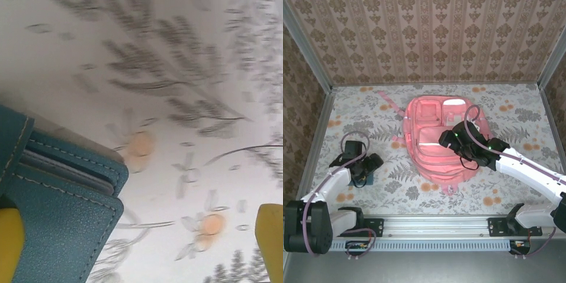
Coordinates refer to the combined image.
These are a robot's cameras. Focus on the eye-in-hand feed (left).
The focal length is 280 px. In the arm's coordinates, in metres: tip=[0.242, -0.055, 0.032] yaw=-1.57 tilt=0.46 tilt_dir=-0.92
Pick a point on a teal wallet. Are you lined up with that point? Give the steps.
Teal wallet: pixel (6, 165)
Spot straight below the gripper: (123, 199)
Error right in the picture ~ -0.039 m
Error up in the picture ~ 0.020 m
Picture right, in the arm's axes = (cos(yaw), sin(yaw)) = (cos(-1.57), sin(-1.57)) = (0.001, -1.000)
Picture up, in the arm's axes = (-sin(yaw), cos(yaw)) = (1.000, 0.001)
Move = error right * picture right + error up * picture up = -0.039 * (0.001, -1.000) + 0.020 * (1.000, 0.001) = (0.020, 0.039) m
Target = tip + move = (0.242, -0.055) + (0.020, 0.039) = (0.262, -0.016) m
Length of the move = sqrt(0.020**2 + 0.039**2) = 0.044 m
Lined up (within 0.02 m)? 0.044 >= 0.02, so no
